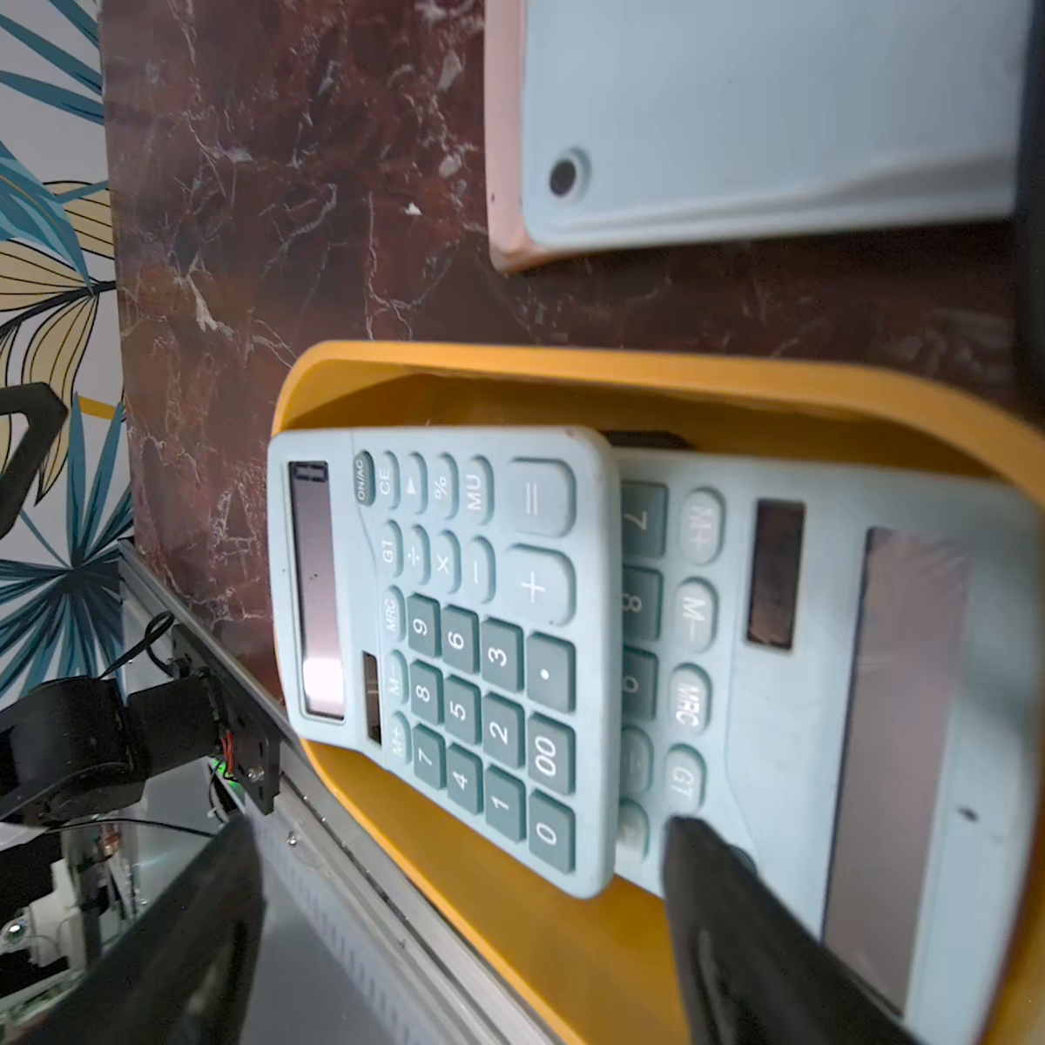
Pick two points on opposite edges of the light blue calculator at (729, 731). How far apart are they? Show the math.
Actual size ~ 22.4 cm
Opposite edges: (281, 673), (1039, 772)
Size in the image = sqrt((1039 - 281)**2 + (772 - 673)**2) = 764 px
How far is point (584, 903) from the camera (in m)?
0.18
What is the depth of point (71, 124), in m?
0.58
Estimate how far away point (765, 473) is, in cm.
13.5
